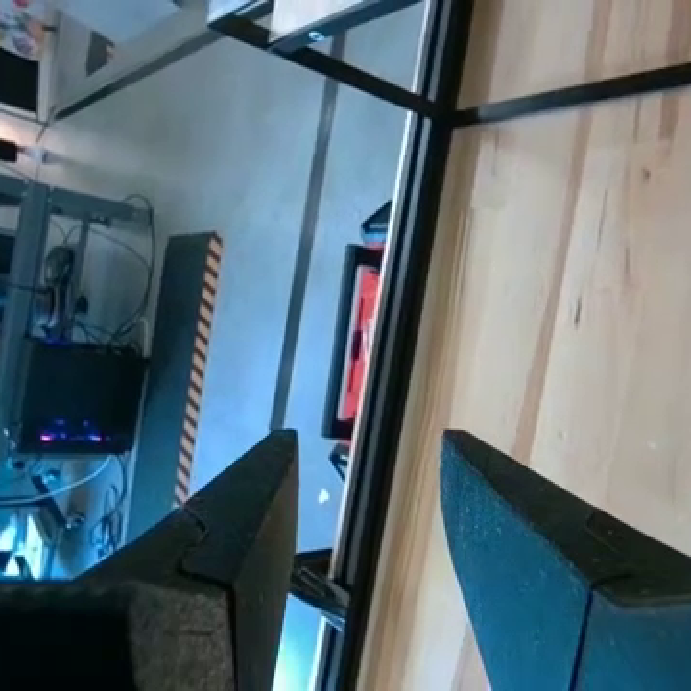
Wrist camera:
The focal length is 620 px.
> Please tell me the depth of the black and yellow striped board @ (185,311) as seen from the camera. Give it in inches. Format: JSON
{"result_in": 104.5}
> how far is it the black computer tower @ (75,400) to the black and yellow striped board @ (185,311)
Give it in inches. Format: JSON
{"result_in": 25.2}
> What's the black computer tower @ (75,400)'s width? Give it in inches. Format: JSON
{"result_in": 20.4}
